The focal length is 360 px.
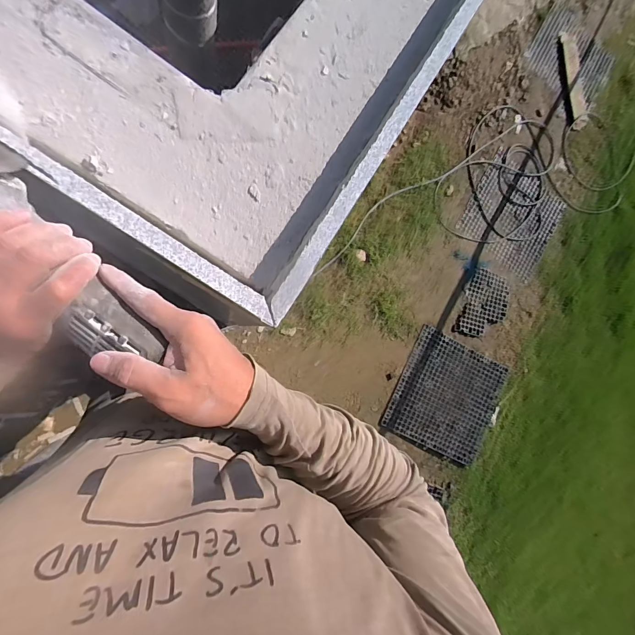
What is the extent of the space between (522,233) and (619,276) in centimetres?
41.9

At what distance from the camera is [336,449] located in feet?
1.059

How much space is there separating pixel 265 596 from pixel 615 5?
8.525 feet

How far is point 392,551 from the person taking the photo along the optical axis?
11.19 inches

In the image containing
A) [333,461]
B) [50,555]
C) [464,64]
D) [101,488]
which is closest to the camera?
[50,555]

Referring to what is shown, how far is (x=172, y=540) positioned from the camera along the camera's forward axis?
8.00 inches

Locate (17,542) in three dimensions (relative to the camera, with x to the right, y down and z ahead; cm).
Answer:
(-15.3, 11.5, 18.2)

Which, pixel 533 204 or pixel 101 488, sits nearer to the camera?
pixel 101 488

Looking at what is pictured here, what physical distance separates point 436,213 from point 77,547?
1.633 metres

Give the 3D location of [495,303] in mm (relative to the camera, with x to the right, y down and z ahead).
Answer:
(813, -66, 1627)

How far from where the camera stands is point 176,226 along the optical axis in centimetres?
36.9

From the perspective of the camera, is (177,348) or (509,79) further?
(509,79)

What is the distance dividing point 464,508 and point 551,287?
1087 mm

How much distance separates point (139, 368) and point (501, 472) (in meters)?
1.816

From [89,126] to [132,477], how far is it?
1.078 feet

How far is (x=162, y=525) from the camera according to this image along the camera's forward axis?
212mm

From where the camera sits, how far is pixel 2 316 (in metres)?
0.245

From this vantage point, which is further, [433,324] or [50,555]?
[433,324]

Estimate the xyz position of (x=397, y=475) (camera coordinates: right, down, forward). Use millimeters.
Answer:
(78, 155, 349)

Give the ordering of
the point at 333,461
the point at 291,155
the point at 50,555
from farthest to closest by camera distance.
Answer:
the point at 291,155 > the point at 333,461 > the point at 50,555

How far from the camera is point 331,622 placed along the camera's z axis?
18.5cm

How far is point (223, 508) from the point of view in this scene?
0.232 m

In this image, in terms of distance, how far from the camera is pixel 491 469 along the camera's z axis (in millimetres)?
1635
